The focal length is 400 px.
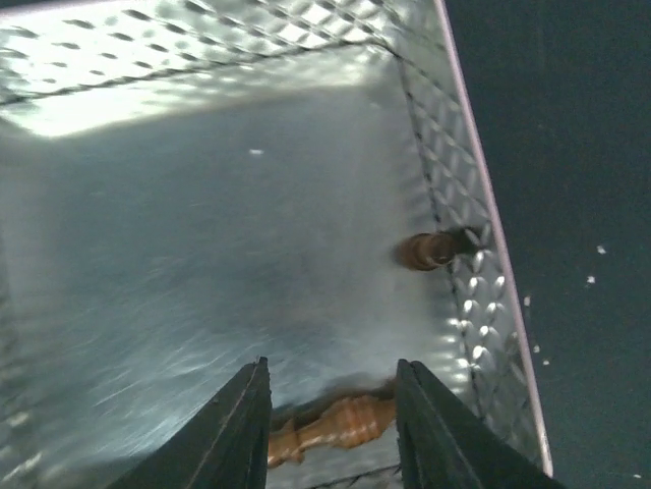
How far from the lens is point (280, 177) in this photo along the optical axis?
0.525 ft

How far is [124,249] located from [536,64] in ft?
0.627

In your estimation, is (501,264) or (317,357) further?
(317,357)

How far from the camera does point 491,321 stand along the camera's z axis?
13.8 centimetres

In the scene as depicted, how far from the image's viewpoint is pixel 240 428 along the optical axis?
6.8 centimetres

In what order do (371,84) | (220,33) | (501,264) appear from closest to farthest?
(501,264), (220,33), (371,84)

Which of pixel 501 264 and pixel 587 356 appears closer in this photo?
pixel 501 264

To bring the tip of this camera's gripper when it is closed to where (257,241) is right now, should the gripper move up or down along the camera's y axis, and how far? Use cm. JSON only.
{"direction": "up", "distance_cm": 3.5}

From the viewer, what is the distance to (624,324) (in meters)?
0.169

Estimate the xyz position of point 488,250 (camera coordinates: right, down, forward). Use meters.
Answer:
(0.055, 0.001, 0.130)

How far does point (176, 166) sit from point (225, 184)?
0.067ft

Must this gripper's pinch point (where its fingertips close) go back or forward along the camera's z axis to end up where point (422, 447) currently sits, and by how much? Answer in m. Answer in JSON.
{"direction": "back", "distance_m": 0.022}

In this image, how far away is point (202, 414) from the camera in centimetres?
6.7

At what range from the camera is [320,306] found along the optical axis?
0.158m

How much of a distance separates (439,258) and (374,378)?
0.054m

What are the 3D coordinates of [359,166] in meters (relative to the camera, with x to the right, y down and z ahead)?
(0.016, -0.032, 0.163)

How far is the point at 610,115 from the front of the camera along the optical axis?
0.577 feet

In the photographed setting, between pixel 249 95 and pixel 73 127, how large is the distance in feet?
0.230

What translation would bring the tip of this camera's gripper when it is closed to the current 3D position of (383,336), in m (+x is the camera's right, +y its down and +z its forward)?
(0.022, 0.003, 0.063)

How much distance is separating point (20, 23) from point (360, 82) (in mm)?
116

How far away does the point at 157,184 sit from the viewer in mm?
156

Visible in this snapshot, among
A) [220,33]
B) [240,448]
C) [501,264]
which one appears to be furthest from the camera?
[220,33]

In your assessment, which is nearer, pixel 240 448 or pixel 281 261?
pixel 240 448

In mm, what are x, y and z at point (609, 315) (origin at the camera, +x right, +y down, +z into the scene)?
(124, 30, 169)

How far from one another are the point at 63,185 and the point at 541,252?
19.7 cm

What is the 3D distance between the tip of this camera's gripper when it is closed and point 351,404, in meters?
0.054

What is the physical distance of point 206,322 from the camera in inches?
6.05
